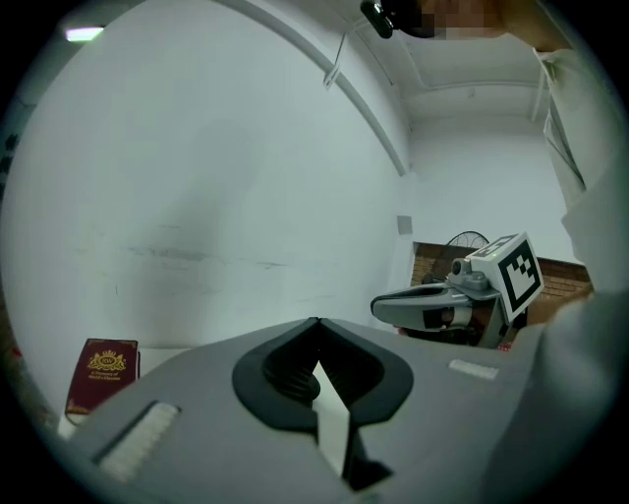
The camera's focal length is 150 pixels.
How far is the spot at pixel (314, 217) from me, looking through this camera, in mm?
About 587mm from the camera.
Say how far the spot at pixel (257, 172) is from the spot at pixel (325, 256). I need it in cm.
My estimate is 43.0cm.
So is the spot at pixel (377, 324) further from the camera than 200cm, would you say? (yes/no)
no
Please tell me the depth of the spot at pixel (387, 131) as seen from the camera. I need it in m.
It's roughly 0.896m from the lens.
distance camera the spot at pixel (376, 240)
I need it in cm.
Close to 103.1cm.
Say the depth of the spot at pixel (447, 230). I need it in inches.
About 43.7in from the camera.
